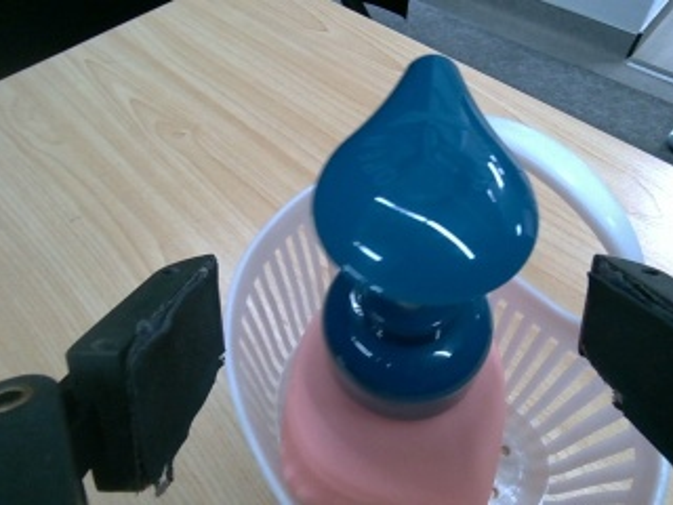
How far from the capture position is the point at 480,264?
6.2 centimetres

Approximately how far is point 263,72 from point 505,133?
0.298 metres

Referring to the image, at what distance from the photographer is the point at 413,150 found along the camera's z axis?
0.223ft

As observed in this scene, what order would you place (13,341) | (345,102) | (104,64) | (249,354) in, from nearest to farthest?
(249,354), (13,341), (345,102), (104,64)

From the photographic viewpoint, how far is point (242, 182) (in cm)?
30.3

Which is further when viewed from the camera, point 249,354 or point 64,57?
point 64,57

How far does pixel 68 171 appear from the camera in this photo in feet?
1.049

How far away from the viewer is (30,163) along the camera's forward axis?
0.327 m

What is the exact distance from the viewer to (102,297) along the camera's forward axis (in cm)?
26.1

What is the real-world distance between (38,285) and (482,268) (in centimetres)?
28.1

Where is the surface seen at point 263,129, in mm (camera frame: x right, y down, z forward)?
(-52, -88, 331)

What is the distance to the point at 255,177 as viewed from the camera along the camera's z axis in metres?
0.305

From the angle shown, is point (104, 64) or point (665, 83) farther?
point (665, 83)

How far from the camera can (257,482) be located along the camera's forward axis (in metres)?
0.201

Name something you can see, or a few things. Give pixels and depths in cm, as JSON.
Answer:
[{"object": "white slotted basket", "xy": [566, 411], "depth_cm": 16.2}, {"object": "pink bottle", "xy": [390, 442], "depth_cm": 11.0}, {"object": "blue teardrop cap", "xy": [425, 211], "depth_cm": 6.5}]

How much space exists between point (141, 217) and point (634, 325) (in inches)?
10.99

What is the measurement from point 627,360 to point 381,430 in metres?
0.056

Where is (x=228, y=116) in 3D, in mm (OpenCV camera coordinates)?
(-79, -100, 342)
